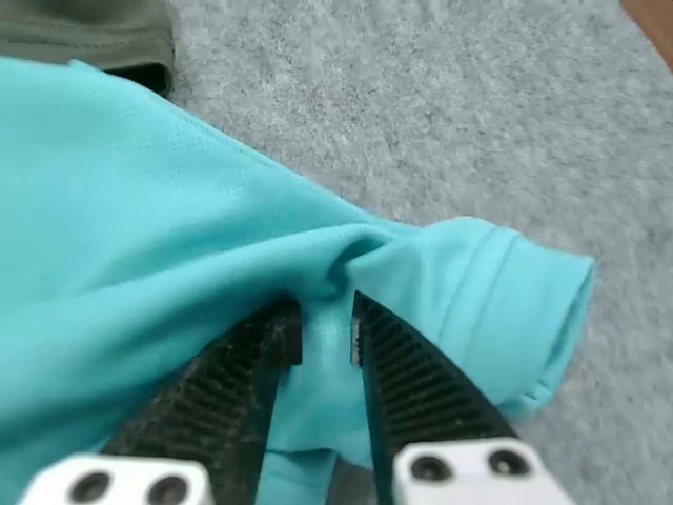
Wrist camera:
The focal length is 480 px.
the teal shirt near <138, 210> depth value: 0.132m
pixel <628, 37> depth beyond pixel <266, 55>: 0.053m
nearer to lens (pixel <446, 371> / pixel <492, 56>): pixel <446, 371>
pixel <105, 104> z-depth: 0.135m
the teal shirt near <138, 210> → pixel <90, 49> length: 0.062m
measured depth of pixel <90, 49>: 0.153m
